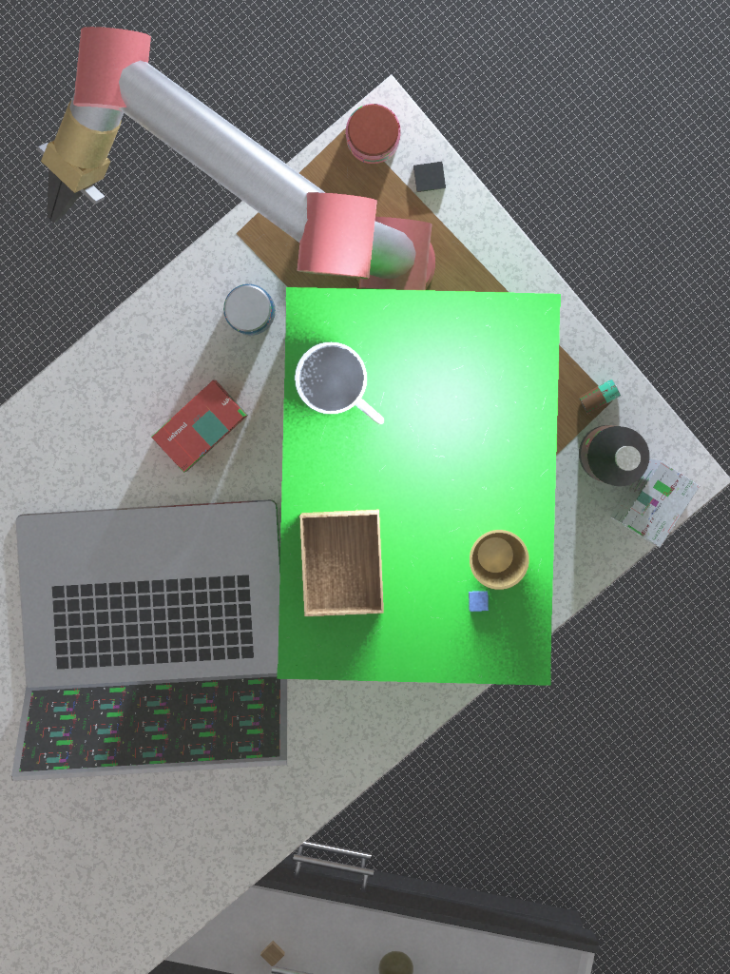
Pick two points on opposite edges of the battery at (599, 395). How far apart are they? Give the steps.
True size ≈ 5.2 cm
Edge pixels: (582, 405), (616, 387)
Size in the image = √((616 - 582)² + (405 - 387)²) = 38 px
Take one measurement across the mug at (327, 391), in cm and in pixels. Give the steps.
True size ≈ 7.6 cm
Edge pixels: (303, 400), (366, 378)
Size in the image = √((366 - 303)² + (400 - 378)²) = 67 px
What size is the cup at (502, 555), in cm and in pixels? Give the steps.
True size ≈ 6.6 cm
Edge pixels: (478, 580), (520, 538)
Size in the image = √((520 - 478)² + (580 - 538)²) = 59 px
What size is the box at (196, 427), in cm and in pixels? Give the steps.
True size ≈ 11.3 cm
Edge pixels: (167, 455), (231, 396)
Size in the image = √((231 - 167)² + (455 - 396)²) = 87 px
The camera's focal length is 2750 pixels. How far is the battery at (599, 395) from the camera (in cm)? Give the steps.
Depth = focal length × true size / size in the image = 2750 × 5.2 / 38 = 376.3 cm
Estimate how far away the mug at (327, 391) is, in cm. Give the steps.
Depth = focal length × true size / size in the image = 2750 × 7.6 / 67 = 311.9 cm
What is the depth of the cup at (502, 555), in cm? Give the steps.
Depth = focal length × true size / size in the image = 2750 × 6.6 / 59 = 307.6 cm
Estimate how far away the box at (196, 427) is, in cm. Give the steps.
Depth = focal length × true size / size in the image = 2750 × 11.3 / 87 = 357.2 cm
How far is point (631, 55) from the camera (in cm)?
445.4
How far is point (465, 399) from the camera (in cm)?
312.7
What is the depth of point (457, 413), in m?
3.13
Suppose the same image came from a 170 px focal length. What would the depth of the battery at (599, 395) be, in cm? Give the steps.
Depth = focal length × true size / size in the image = 170 × 5.2 / 38 = 23.3 cm
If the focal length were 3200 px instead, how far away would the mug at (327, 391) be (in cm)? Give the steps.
Depth = focal length × true size / size in the image = 3200 × 7.6 / 67 = 363.0 cm
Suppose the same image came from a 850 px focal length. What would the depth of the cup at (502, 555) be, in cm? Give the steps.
Depth = focal length × true size / size in the image = 850 × 6.6 / 59 = 95.1 cm
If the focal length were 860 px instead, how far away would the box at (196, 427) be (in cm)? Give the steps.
Depth = focal length × true size / size in the image = 860 × 11.3 / 87 = 111.7 cm
